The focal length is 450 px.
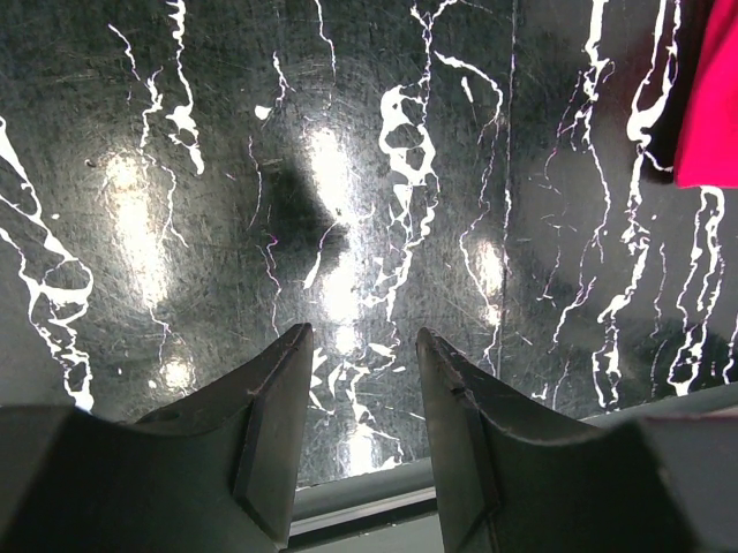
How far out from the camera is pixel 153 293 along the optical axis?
19.6cm

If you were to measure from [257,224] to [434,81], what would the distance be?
100 mm

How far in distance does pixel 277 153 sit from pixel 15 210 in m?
0.104

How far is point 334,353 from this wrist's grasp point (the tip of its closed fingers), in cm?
8.1

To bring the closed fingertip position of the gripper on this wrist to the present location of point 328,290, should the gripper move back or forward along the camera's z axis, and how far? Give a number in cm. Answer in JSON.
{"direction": "forward", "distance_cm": 6.6}

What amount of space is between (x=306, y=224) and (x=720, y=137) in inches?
8.27

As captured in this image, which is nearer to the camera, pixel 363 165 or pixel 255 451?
pixel 255 451

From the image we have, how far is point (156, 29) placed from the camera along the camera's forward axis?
0.543ft

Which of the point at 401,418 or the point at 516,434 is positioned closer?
the point at 516,434

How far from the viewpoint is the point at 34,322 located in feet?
0.615

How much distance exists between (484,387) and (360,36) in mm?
155

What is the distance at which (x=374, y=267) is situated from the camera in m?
0.217

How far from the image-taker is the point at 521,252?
0.770ft

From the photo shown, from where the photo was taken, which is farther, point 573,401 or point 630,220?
point 573,401

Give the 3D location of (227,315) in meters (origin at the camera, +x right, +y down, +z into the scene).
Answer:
(-0.066, 0.016, 0.207)

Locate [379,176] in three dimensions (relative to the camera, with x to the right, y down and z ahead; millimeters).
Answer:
(4, -47, 204)

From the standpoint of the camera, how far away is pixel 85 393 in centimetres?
20.2

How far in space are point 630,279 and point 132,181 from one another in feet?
0.858

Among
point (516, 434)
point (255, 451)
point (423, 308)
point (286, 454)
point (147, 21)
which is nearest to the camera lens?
point (516, 434)

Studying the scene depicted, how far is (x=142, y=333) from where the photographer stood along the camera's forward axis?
0.656 ft

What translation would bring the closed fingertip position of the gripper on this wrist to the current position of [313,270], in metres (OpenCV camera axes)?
(-0.025, -0.024, 0.061)

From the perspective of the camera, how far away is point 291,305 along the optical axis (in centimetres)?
21.3

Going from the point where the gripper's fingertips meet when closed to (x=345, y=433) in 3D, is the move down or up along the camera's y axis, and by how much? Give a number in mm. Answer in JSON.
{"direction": "down", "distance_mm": 64}

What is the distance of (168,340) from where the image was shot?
204 mm

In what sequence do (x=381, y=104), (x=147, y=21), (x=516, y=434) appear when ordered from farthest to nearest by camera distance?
(x=381, y=104) → (x=147, y=21) → (x=516, y=434)

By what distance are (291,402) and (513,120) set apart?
0.550 feet

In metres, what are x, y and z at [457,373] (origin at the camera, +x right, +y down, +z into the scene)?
(0.020, 0.021, 0.102)
